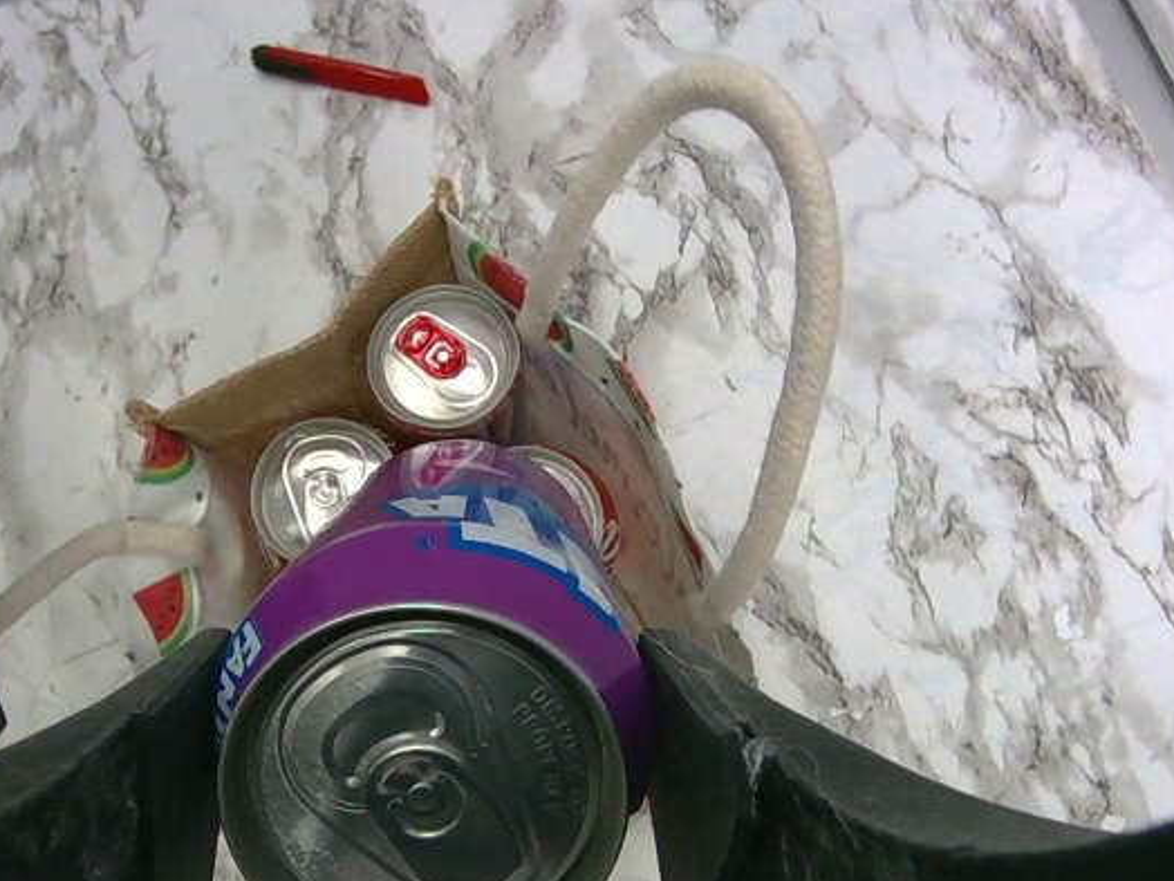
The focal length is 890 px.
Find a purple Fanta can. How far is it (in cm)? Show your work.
Pixel: (435, 698)
Edges: (282, 572), (605, 876)
Size in pixels = sqrt((605 - 282)^2 + (876 - 572)^2) = 444 px
True size ≈ 6.1 cm
Distance from the camera = focal length * true size / size in pixels = 890 * 6.1 / 444 = 12.2 cm
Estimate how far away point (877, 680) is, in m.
0.387
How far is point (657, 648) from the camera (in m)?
0.131
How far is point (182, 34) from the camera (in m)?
0.497
